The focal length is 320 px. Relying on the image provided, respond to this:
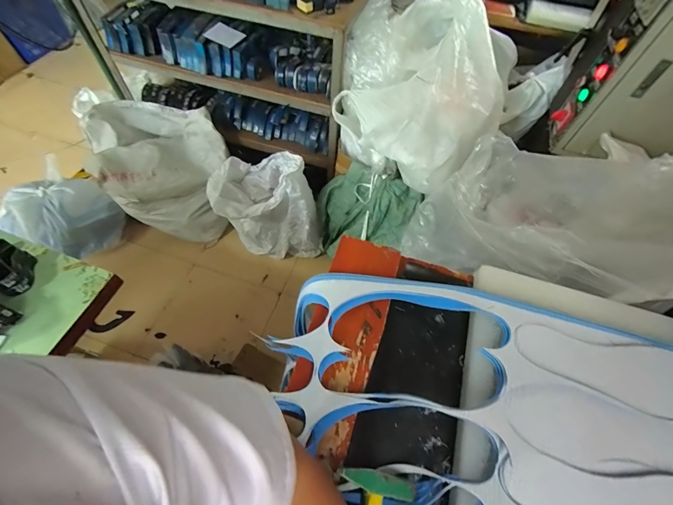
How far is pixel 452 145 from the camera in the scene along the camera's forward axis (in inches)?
37.91

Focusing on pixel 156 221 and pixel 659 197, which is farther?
pixel 156 221

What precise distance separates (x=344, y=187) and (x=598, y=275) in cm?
95.5

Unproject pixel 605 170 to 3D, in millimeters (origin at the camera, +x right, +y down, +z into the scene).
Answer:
(494, -150, 580)

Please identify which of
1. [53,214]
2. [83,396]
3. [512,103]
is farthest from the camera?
[53,214]

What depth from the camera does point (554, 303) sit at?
20.41 inches

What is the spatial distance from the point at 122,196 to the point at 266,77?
0.797 m

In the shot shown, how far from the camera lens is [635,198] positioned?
54.6cm

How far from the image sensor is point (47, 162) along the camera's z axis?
1.625 meters

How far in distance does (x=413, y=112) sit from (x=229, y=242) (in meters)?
1.124

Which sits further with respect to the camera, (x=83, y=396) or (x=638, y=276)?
(x=638, y=276)

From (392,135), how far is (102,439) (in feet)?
3.278

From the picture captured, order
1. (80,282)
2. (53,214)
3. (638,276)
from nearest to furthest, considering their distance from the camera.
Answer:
(638,276), (80,282), (53,214)

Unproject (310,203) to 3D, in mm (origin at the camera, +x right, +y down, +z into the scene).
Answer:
(-112, -214, 1378)

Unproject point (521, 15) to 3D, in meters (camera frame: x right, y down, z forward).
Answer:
(0.650, -0.833, 1.112)

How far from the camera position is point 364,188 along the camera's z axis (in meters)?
1.251

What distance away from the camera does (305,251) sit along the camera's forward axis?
5.409ft

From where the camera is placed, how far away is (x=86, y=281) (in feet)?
2.548

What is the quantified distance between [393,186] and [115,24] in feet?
4.054

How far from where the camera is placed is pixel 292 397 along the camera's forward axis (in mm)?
421

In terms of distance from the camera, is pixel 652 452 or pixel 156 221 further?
pixel 156 221

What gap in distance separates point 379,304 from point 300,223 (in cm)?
104.7

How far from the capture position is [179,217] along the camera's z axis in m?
1.530
